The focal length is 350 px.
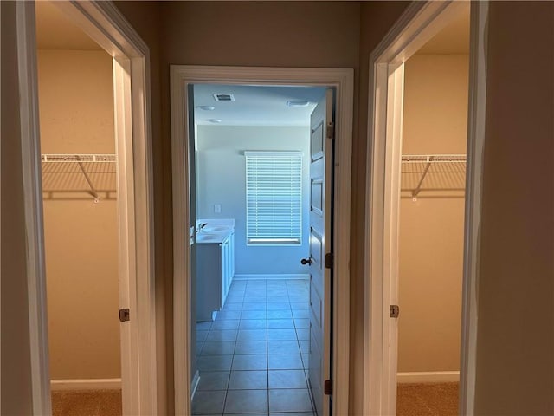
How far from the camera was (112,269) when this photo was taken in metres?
2.59

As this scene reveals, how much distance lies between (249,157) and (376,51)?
4.26 m

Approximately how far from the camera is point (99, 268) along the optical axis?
2586 mm

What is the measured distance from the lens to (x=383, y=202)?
162 centimetres

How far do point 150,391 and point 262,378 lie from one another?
1.40 metres

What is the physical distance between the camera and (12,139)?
0.72 meters

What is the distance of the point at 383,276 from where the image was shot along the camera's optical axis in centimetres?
165

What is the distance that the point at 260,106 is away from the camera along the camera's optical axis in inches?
159

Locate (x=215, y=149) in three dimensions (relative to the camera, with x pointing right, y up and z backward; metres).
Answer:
(-0.99, 0.94, -5.67)

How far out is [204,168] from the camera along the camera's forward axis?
5.67 metres

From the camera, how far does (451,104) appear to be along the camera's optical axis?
2594mm

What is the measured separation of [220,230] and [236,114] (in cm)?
161

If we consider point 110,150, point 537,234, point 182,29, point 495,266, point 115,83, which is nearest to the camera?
point 537,234

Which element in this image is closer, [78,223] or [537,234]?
[537,234]

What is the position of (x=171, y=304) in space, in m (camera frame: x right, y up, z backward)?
(-0.56, -0.52, -1.90)

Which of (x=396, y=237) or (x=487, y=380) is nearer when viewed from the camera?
(x=487, y=380)

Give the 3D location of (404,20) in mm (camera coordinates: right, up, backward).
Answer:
(443, 650, -1228)

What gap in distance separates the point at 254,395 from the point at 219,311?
1.84 meters

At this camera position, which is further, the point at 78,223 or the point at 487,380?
the point at 78,223

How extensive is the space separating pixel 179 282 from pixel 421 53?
2.27m

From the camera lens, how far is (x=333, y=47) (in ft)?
6.03

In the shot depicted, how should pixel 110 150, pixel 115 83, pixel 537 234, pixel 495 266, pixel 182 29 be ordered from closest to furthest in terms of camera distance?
pixel 537 234 → pixel 495 266 → pixel 115 83 → pixel 182 29 → pixel 110 150

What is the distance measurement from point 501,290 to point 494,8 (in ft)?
1.95
